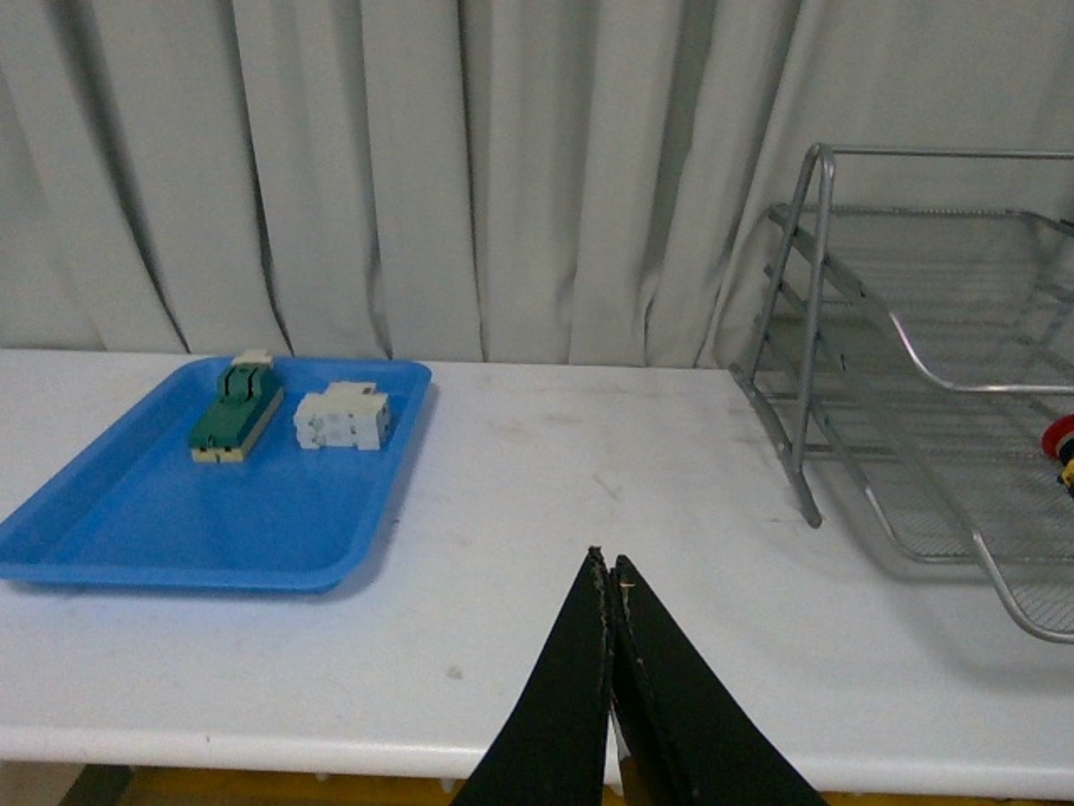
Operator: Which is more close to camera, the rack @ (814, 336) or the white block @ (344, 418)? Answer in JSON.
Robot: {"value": "rack"}
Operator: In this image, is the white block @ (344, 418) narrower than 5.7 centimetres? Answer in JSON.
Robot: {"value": false}
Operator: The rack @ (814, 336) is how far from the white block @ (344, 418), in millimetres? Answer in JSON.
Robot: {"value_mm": 411}
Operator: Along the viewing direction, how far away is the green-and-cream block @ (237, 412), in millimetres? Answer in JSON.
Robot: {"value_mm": 641}
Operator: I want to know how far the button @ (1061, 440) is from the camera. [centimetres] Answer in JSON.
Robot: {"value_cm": 44.1}
